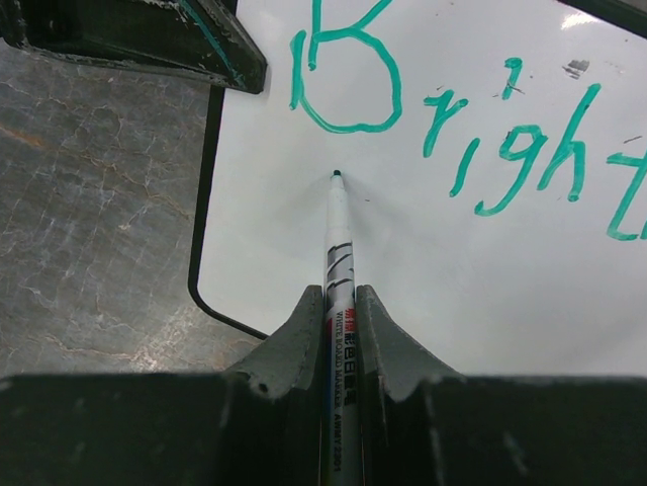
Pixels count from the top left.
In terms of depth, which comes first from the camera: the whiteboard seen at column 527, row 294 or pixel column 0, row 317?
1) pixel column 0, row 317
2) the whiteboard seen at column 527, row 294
2
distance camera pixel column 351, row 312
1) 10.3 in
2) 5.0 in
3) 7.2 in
2
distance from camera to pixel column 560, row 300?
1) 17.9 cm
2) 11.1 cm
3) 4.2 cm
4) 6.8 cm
1
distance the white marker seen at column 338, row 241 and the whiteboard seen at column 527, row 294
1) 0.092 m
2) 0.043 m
1
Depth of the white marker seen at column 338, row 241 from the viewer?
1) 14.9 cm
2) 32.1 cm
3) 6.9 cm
1
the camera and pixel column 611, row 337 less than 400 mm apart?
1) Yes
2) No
1
